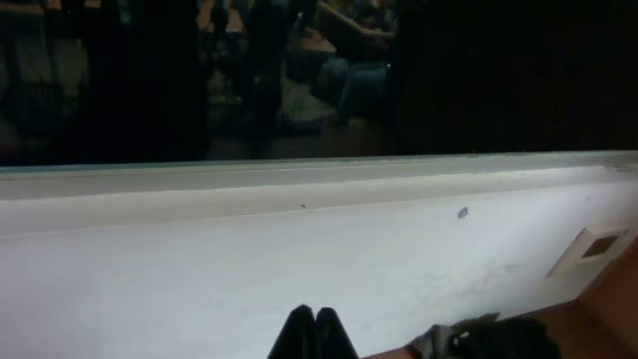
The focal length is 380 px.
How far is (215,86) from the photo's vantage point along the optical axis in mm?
348

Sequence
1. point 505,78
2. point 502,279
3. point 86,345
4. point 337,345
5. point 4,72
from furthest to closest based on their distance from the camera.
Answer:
point 502,279
point 505,78
point 86,345
point 4,72
point 337,345

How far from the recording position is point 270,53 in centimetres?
34.9

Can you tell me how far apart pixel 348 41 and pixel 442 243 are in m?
0.314

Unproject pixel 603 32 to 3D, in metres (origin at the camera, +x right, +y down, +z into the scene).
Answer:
(0.356, -0.184, 0.483)

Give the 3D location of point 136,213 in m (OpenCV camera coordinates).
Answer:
(-0.162, 0.030, 0.336)

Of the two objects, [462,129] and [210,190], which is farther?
[462,129]

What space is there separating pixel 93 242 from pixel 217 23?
0.216 m

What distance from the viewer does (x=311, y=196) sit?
40.3cm

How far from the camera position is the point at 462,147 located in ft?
1.684

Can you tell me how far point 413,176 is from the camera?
1.520ft

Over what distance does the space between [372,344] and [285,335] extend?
636mm

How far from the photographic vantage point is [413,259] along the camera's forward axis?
1.757ft

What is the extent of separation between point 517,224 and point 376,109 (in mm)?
326

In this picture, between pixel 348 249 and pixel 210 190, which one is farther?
pixel 348 249

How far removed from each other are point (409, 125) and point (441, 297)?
1.094 ft

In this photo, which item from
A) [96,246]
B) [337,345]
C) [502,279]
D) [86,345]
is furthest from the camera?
[502,279]

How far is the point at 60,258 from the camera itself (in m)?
0.326

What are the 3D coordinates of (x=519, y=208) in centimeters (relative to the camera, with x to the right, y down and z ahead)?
(29.5, 4.3, 56.1)

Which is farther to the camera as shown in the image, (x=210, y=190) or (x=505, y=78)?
(x=505, y=78)

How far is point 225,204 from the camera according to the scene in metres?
0.368

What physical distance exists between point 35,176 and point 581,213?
764mm

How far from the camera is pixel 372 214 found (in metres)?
0.443
